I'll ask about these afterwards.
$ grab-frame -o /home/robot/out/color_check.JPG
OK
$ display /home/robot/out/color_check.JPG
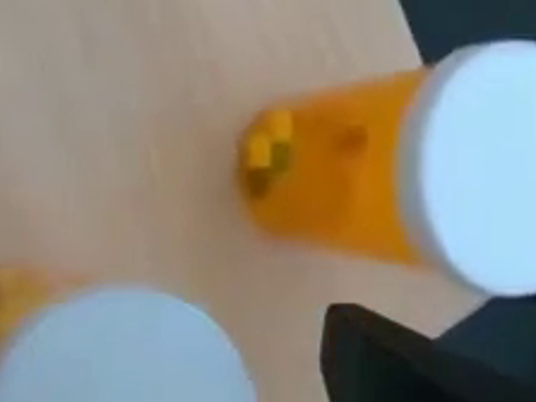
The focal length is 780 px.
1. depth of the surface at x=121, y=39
17.9 cm
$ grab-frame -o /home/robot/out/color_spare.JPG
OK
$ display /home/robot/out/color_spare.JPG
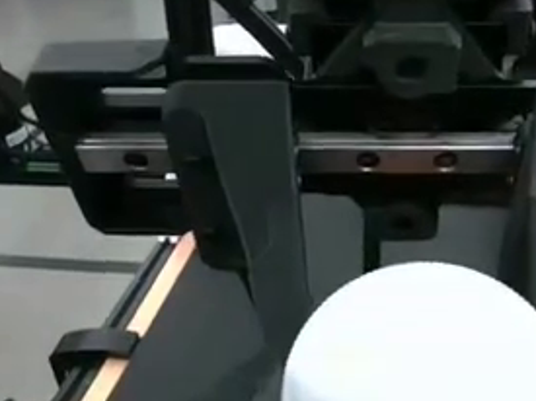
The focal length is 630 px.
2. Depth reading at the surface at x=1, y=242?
254.1 cm
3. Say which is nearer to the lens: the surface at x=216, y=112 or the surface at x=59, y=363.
the surface at x=216, y=112
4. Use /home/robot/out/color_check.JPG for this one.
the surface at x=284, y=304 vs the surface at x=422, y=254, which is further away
the surface at x=284, y=304
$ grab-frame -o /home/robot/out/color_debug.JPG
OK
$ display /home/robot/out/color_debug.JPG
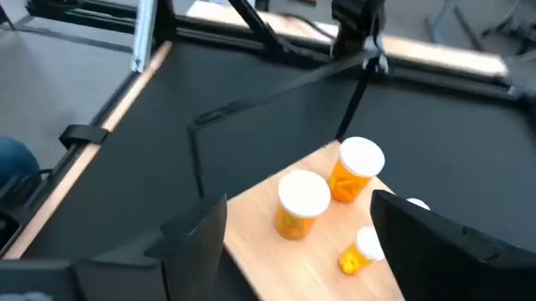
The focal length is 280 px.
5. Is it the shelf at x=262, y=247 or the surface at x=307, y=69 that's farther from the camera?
the surface at x=307, y=69
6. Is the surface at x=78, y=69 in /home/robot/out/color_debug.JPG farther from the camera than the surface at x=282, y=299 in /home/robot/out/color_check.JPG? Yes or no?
yes
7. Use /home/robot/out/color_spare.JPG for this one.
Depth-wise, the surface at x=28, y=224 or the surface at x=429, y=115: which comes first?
the surface at x=429, y=115
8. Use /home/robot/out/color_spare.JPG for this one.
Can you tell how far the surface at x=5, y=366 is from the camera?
185.9 cm
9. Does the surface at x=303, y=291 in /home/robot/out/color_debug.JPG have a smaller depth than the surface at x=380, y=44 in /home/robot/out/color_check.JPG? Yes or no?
no
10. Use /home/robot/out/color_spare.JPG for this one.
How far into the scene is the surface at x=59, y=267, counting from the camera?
234.2 cm
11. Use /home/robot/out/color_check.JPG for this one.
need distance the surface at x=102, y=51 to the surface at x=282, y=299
7.7 cm
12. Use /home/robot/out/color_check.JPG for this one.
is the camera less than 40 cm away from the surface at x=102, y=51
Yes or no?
yes
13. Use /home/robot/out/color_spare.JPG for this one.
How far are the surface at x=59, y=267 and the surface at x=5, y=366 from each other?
53.5 cm
